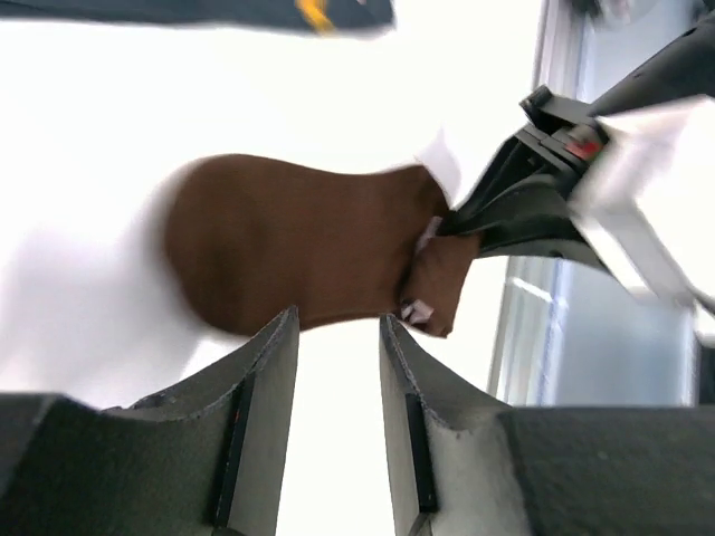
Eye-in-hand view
Q: Locate the brown sock and estimate the distance from the camera (m). (Use not visible if it's out of view.)
A: column 293, row 255, 0.221 meters
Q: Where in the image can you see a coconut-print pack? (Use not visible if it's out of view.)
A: not visible
